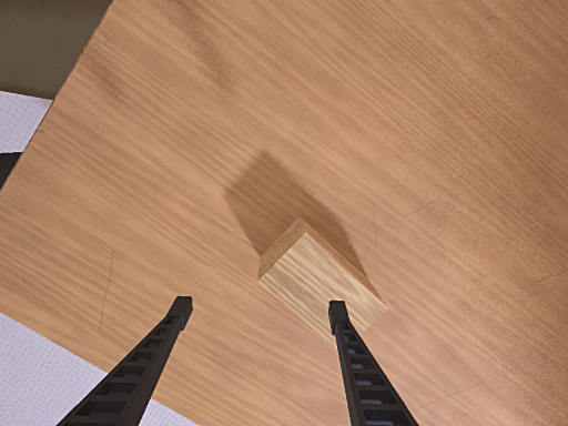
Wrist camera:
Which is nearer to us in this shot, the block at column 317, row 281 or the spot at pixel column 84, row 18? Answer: The block at column 317, row 281.
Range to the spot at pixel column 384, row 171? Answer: About 22.8 cm.
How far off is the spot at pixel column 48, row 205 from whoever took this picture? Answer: About 22.5 cm.
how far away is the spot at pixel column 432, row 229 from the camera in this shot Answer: About 23.8 cm.
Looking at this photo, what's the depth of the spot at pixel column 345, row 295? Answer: About 20.2 cm.
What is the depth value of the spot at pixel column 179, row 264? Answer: About 23.6 cm.
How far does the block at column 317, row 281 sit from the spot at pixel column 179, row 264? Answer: About 9.9 cm.
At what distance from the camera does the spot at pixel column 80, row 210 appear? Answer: About 22.6 cm.
